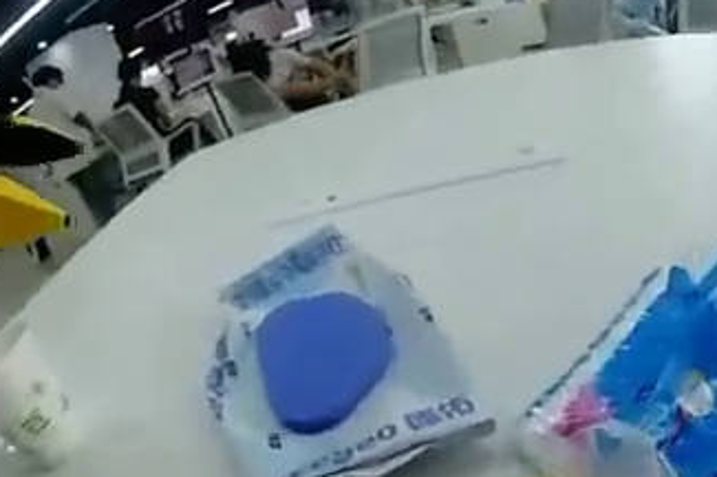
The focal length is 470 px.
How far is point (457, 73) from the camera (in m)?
0.790
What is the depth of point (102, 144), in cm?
303.2
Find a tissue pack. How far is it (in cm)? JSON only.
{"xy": [698, 394], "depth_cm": 12.4}
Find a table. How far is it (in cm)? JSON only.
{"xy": [543, 151], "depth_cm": 38.8}
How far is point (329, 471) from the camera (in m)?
0.169
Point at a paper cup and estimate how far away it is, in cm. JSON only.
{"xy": [20, 400], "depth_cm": 23.9}
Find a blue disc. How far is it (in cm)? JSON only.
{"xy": [323, 361], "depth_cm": 24.5}
